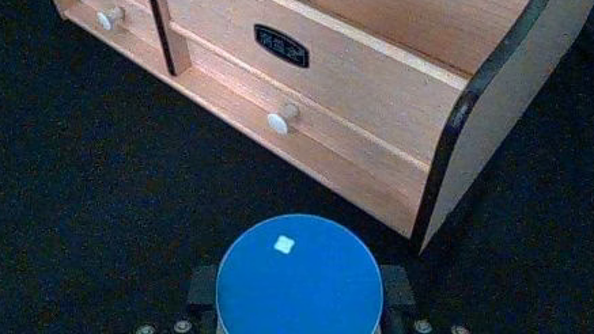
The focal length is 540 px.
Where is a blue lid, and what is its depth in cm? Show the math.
Location: (299, 285)
Endpoints: (216, 294), (382, 294)
Size in pixels = 382 - 216 = 166 px
Real size ~ 4.6 cm
Distance = focal length * real size / size in pixels = 540 * 4.6 / 166 = 15.0 cm
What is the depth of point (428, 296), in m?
0.222
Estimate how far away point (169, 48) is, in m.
0.291
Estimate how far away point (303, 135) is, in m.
0.271
